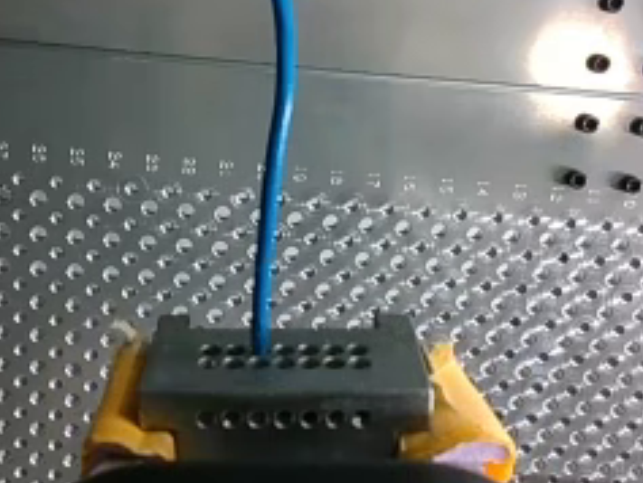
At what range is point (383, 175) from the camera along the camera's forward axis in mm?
444

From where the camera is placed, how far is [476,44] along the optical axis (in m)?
0.427

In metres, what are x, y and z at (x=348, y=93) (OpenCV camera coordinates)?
(0.014, -0.077, 0.429)

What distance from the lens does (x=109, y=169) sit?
1.420ft

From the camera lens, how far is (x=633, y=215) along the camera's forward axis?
459 mm

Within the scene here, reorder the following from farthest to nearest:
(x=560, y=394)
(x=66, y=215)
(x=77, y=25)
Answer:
1. (x=560, y=394)
2. (x=66, y=215)
3. (x=77, y=25)

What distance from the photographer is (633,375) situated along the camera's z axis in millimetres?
488

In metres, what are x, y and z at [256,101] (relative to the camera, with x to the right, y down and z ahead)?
(-0.034, -0.073, 0.428)

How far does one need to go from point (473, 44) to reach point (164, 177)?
17.5 centimetres

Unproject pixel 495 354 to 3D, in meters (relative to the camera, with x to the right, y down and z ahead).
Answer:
(0.100, 0.065, 0.478)

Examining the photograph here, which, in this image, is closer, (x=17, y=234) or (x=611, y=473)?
(x=17, y=234)

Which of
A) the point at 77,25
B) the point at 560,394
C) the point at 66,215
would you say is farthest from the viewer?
the point at 560,394

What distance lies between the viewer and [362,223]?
1.490ft

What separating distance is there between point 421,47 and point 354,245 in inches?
4.35

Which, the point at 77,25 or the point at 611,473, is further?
the point at 611,473

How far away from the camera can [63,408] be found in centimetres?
47.1

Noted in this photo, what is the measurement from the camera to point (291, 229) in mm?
449

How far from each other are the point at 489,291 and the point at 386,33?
0.154 meters

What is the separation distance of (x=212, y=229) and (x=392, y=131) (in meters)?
0.110

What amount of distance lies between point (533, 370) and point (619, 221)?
9.8 centimetres

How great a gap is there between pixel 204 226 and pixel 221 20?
10.9 centimetres

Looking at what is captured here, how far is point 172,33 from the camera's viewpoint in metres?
0.415

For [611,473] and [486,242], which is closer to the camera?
[486,242]
